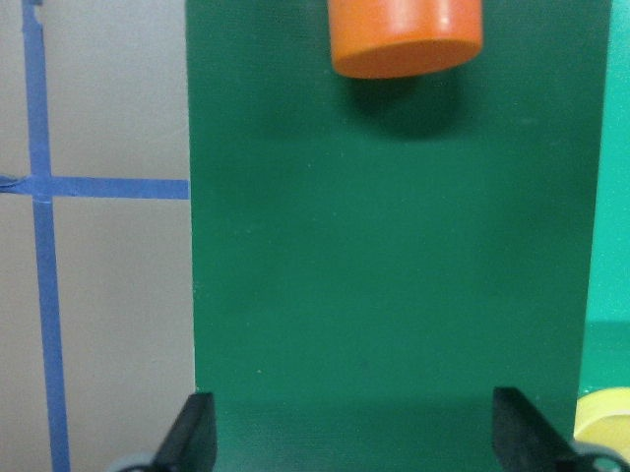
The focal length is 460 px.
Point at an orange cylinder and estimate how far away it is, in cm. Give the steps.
Position in the image: (381, 38)
Opposite edges: (331, 39), (481, 39)
Apparent span = 481 - 331 = 150 px
True span: about 4.2 cm
Depth = focal length * true span / apparent span = 460 * 4.2 / 150 = 12.9 cm
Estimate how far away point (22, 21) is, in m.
0.22
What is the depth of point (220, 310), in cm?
17.0
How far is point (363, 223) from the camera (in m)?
0.17
